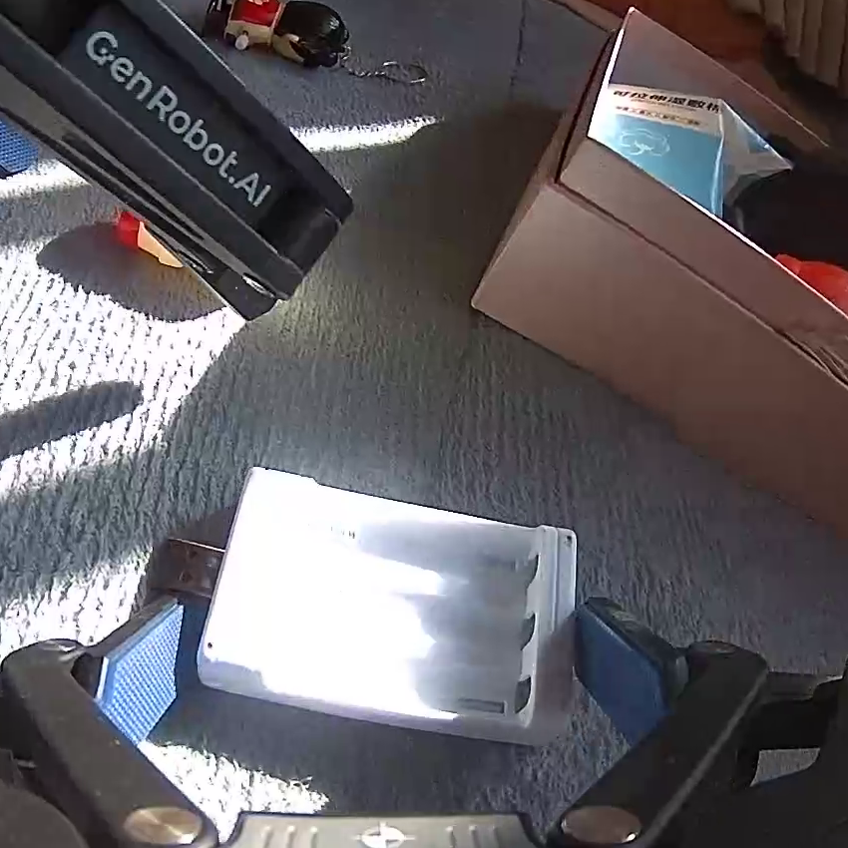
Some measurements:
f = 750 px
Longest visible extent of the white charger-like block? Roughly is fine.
7 cm
